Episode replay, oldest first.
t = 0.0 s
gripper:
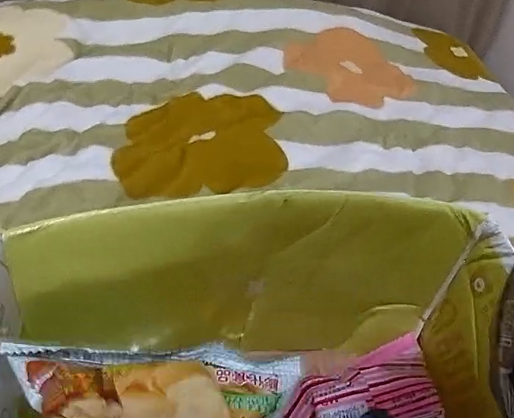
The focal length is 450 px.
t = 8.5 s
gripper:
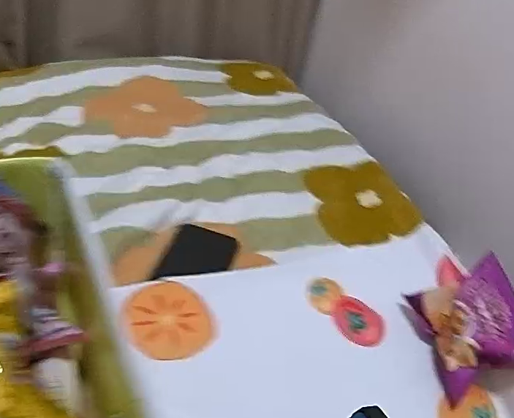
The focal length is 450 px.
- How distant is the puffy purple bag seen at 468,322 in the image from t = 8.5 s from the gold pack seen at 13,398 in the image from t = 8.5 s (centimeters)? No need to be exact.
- The vector from the gold pack seen at 13,398 in the image from t = 8.5 s to the puffy purple bag seen at 468,322 in the image from t = 8.5 s has a length of 39 centimeters.
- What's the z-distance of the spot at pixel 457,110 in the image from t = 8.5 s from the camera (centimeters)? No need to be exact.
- The camera sees the spot at pixel 457,110 in the image from t = 8.5 s at a depth of 105 centimeters.
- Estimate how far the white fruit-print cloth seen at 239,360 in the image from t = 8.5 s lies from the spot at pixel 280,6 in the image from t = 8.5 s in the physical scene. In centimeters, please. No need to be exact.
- Going straight from the spot at pixel 280,6 in the image from t = 8.5 s to the white fruit-print cloth seen at 239,360 in the image from t = 8.5 s covers 139 centimeters.
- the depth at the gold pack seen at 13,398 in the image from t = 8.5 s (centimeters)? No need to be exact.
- The gold pack seen at 13,398 in the image from t = 8.5 s appears at a camera distance of 19 centimeters.
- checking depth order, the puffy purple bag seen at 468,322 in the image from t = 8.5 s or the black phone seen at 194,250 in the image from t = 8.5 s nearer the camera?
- Looking at the puffy purple bag seen at 468,322 in the image from t = 8.5 s and the black phone seen at 194,250 in the image from t = 8.5 s, what sits nearer the lens is the puffy purple bag.
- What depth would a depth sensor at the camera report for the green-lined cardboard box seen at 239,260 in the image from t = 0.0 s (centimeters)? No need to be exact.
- Along the camera's viewing axis, the green-lined cardboard box seen at 239,260 in the image from t = 0.0 s is 21 centimeters out.
